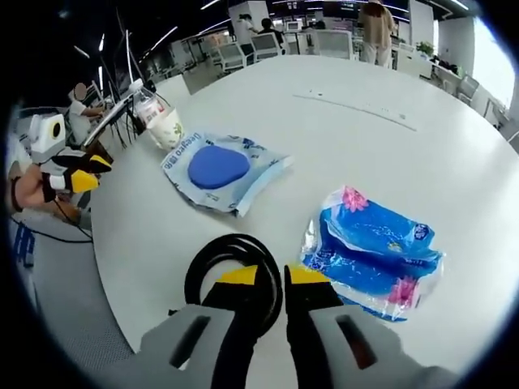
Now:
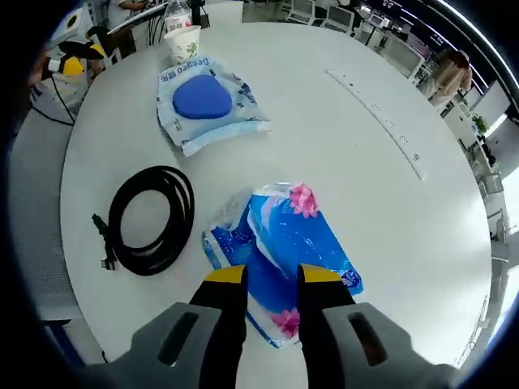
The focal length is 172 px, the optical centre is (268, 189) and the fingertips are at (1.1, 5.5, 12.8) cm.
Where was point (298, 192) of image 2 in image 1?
[345, 194]
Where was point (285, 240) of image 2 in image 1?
[359, 234]
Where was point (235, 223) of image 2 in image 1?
[319, 243]
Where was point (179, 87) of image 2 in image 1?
[189, 167]
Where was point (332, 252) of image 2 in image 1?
[397, 221]
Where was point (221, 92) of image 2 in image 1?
[231, 154]
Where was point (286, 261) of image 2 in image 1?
[373, 245]
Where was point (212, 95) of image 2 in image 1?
[224, 159]
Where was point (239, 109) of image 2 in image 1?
[257, 160]
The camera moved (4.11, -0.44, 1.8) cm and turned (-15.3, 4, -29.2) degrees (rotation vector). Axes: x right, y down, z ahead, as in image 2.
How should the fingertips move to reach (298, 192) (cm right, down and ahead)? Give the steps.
Same point in image 1: (345, 194)
Lens distortion: too large to triangulate
Depth by eye: about 15.5 cm
Right of the camera = (x - centre x) * depth / focal length = (298 - 268) * 15.5 / 172 = 2.7 cm
Down from the camera = (y - centre y) * depth / focal length = (192 - 189) * 15.5 / 172 = 0.3 cm
Offset = (right, down, depth) - fingertips = (2.7, 0.3, 15.5) - (1.1, 5.5, 12.8) = (1.6, -5.2, 2.7) cm
Between the fingers? no
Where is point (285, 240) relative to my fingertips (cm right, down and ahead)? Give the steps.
Same point in image 1: (359, 234)
Lens distortion: too large to triangulate
Depth by eye: about 14.4 cm
Right of the camera: about 1.5 cm
Down from the camera: about 4.4 cm
Offset = (right, down, depth) - fingertips = (1.5, 4.4, 14.4) - (1.1, 5.5, 12.8) = (0.4, -1.1, 1.6) cm
Between the fingers? no
